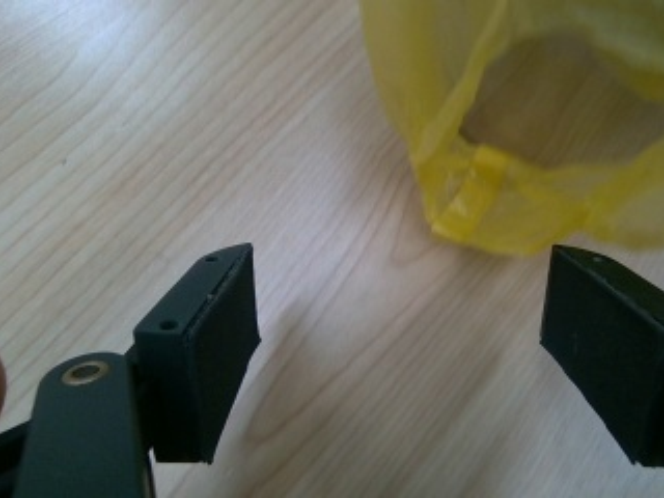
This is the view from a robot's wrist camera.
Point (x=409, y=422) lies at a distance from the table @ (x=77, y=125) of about 0.134 meters.
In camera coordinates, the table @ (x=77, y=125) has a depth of 0.146 meters.
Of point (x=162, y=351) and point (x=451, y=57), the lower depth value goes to point (x=162, y=351).
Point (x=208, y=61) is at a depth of 0.151 meters.
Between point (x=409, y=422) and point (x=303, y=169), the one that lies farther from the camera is point (x=303, y=169).
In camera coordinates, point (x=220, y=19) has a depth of 0.156 meters.
